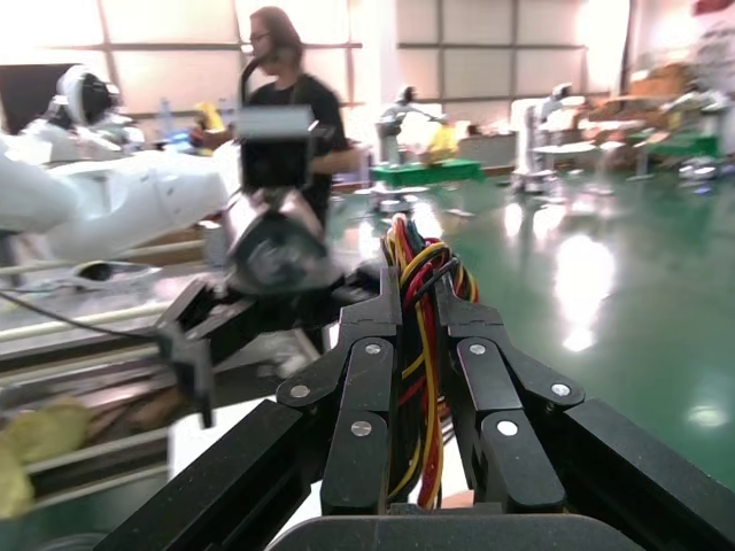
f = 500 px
The distance from the camera to the spot at (446,79) exceeds that to the spot at (275,373) by 4.36 m.
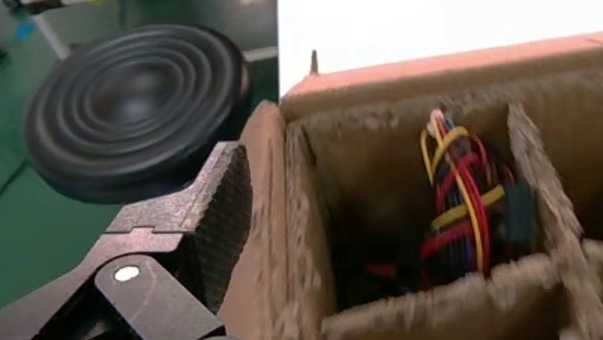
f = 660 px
The distance from the camera to the spot at (90,226) exceeds that to the spot at (119,339) by 1.62 m.
